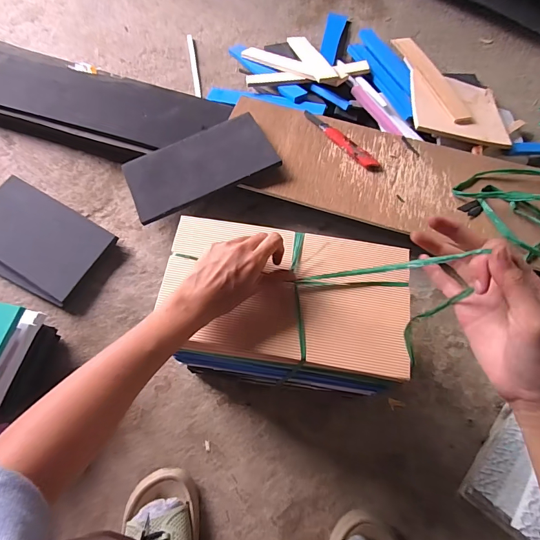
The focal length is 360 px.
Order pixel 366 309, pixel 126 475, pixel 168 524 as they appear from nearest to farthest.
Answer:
pixel 366 309
pixel 168 524
pixel 126 475

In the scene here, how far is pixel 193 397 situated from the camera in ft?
2.005

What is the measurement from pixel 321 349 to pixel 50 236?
0.585 meters

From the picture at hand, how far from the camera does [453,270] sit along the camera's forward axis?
316 millimetres

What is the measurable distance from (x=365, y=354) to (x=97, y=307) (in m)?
0.500

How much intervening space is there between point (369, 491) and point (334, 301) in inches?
13.43

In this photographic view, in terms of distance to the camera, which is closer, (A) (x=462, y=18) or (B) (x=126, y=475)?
(B) (x=126, y=475)

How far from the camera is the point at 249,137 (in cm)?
70.9

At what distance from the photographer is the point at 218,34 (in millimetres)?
991

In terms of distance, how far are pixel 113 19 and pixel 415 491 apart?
4.329ft

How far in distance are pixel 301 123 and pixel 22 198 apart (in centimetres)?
59.0

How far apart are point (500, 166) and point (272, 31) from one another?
698 mm

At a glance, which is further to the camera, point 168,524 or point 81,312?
point 81,312

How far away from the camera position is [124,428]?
57.5 cm

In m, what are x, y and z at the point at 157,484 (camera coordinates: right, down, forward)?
(-0.163, 0.308, 0.529)

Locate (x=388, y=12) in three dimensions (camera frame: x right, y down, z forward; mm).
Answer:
(339, -737, 1034)

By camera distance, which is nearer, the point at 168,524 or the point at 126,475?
the point at 168,524

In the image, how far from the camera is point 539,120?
0.818 m

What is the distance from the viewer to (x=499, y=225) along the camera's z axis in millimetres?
642

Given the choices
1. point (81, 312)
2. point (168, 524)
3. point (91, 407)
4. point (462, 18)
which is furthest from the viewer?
point (462, 18)

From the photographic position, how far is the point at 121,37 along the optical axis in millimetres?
980

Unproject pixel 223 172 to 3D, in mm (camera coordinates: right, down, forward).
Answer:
(-89, -185, 688)

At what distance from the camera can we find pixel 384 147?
2.432ft
